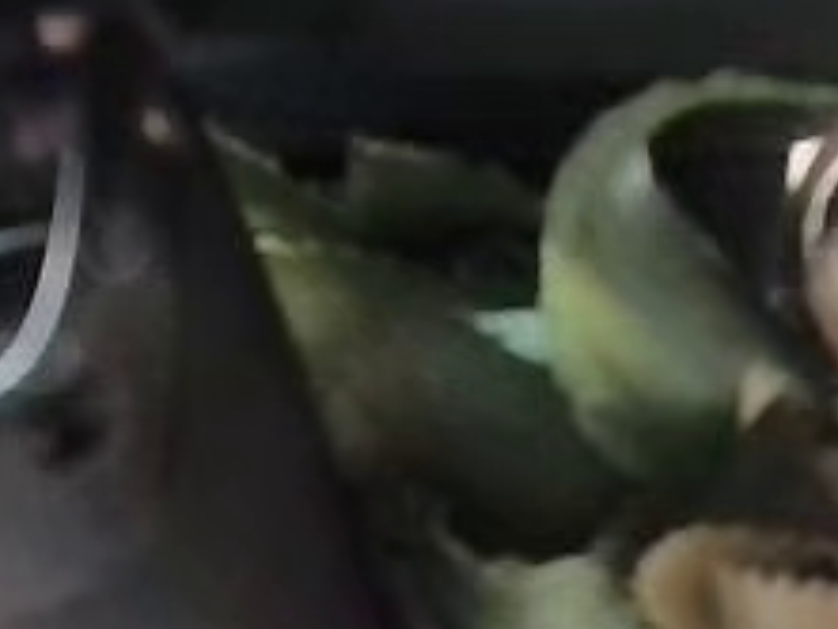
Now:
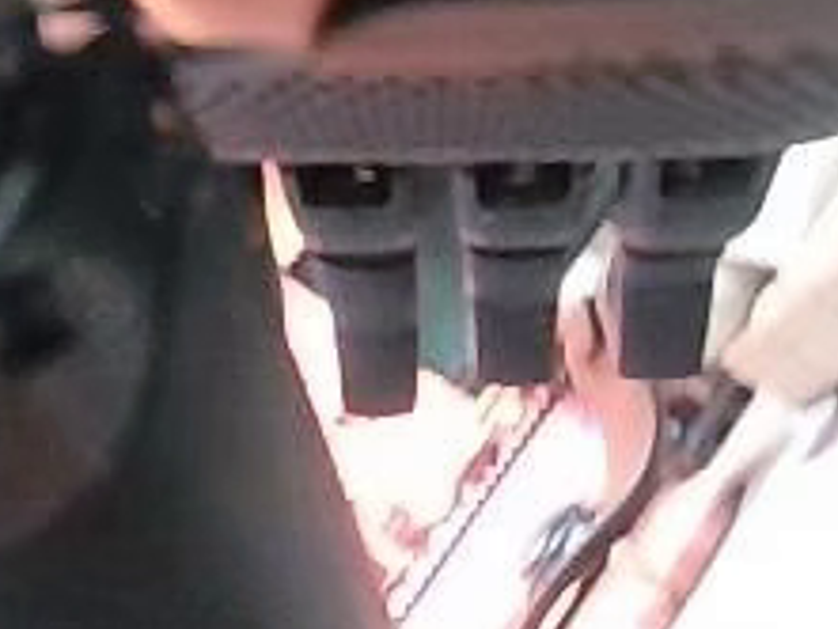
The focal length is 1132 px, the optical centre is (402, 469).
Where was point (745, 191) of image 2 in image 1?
moved
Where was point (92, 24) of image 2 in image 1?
on the gripper
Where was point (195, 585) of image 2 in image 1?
on the gripper
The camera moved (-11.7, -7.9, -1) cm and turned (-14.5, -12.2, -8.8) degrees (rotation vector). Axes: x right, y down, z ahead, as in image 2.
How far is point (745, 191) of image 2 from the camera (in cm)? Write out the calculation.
Same point in image 1: it moved, so can't triangulate
Depth by eye: about 11.6 cm
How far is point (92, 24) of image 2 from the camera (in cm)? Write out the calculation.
Same point in image 1: it moves with the camera, so can't triangulate
Depth by eye: about 5.9 cm
